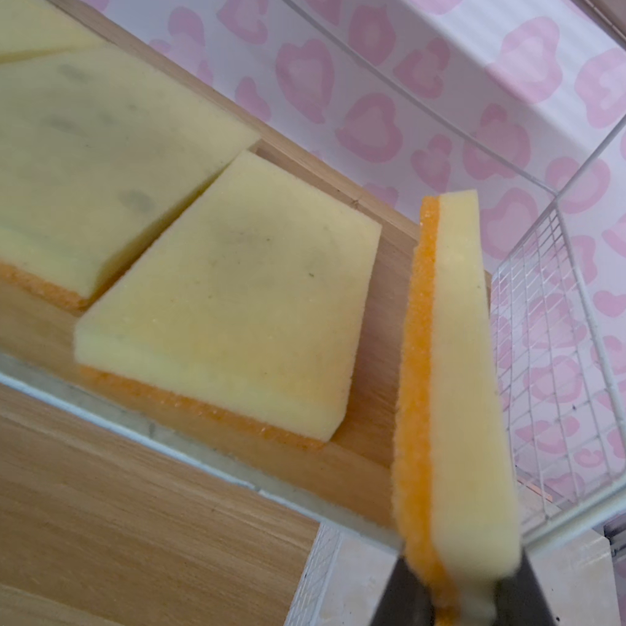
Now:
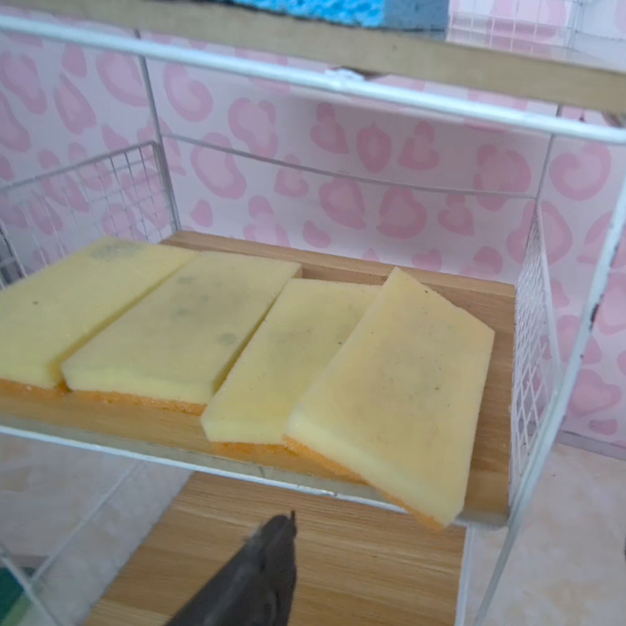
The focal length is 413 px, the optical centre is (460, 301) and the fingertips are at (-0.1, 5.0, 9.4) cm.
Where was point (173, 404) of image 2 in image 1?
[10, 271]
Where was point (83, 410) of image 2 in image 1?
out of view
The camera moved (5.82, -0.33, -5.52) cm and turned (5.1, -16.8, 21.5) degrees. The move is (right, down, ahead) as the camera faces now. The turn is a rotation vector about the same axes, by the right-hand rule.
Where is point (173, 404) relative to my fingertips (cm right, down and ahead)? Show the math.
Same point in image 1: (10, 271)
Lens distortion: small
With the camera's turn undone = (10, 271) rotated by (-5.1, 16.8, -21.5) degrees = (231, 423)
Shift in x = 231 - 173 = 58 px
Pixels from centre = 231 - 460 = -229 px
Depth = (focal length * move right - pixels from centre * move ahead) / shift = (413 * 5.82 - (-229) * (-5.52)) / 58 = (2403.66 - 1264.08) / 58 = 1139.58 / 58 = 19.6 cm
Right of the camera: about -13.6 cm
Down from the camera: about 4.6 cm
Offset = (right, down, depth) - fingertips = (-13.6, 4.6, 19.6) - (-0.1, 5.0, 9.4) = (-13.5, -0.4, 10.2) cm
Between the fingers? no
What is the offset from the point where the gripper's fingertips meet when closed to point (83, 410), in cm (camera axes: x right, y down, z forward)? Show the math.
Same point in image 1: out of view, so can't triangulate
Estimated depth: about 19.7 cm
Right of the camera: about -18.0 cm
Down from the camera: about 4.9 cm
Offset = (right, down, depth) - fingertips = (-18.0, 4.9, 19.7) - (-0.1, 5.0, 9.4) = (-17.9, -0.1, 10.3) cm
Between the fingers? no
